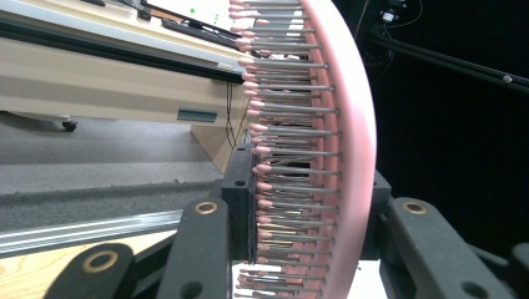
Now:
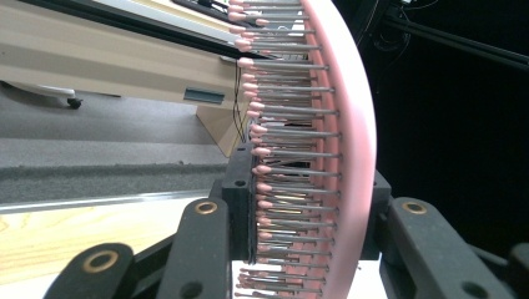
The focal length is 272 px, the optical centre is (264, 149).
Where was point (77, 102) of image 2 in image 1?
[73, 125]
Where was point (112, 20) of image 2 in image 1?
[105, 52]
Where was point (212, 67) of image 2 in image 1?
[205, 88]
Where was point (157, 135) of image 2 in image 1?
[152, 154]
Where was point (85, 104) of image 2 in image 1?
[80, 126]
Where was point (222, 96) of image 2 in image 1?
[215, 115]
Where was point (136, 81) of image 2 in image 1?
[130, 104]
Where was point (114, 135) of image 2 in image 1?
[109, 156]
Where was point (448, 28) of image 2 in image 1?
[428, 44]
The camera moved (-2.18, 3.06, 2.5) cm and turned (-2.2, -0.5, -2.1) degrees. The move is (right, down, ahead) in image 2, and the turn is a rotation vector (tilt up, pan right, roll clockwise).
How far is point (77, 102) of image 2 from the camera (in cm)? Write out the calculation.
Same point in image 1: (73, 125)
Lens distortion: small
Corrected for the turn = (73, 125) rotated by (2.2, 0.5, 2.1) degrees = (77, 108)
Parallax in y = 108 - 102 = 6 px, too small to triangulate
Estimated depth: about 153.2 cm
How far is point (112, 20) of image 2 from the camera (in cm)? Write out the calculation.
Same point in image 1: (105, 52)
Lens distortion: small
Corrected for the turn = (105, 52) rotated by (2.2, 0.5, 2.1) degrees = (110, 35)
Parallax in y = 35 - 20 = 15 px
Pixels from centre = 35 - 149 = -114 px
Depth = (focal length * move down - pixels from centre * move ahead) / parallax = (272 * 3.06 - (-114) * 2.5) / 15 = (832.32 - (-285)) / 15 = 1117.32 / 15 = 74.5 cm
